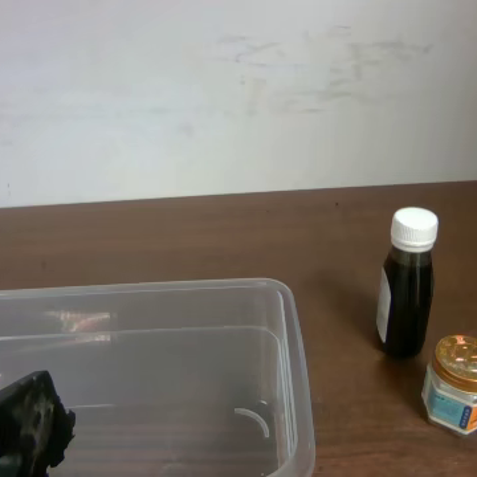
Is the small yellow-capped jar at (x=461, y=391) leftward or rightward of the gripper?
right
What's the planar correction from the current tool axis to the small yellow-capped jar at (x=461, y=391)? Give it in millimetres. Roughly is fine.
right 119mm; down 120mm
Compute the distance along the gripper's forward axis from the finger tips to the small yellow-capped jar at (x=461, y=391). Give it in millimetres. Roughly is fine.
about 124mm
